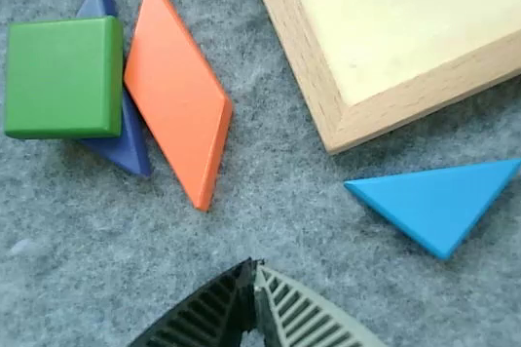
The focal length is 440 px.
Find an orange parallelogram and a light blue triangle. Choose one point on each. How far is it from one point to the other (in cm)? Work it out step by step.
Orange parallelogram: pixel (176, 92), depth ≈ 12.9 cm
Light blue triangle: pixel (439, 202), depth ≈ 11.2 cm
Difference in the image plane ≈ 7.8 cm
Depth difference = 12.9 − 11.2 = 1.7 cm
Distance = √(difference in the image plane² + depth difference²) = √(7.8² + 1.7²) = 8.0 cm
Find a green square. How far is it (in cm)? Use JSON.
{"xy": [62, 77], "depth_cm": 12.8}
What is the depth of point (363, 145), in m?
0.126
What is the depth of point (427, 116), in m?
0.123
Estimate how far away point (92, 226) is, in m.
0.141
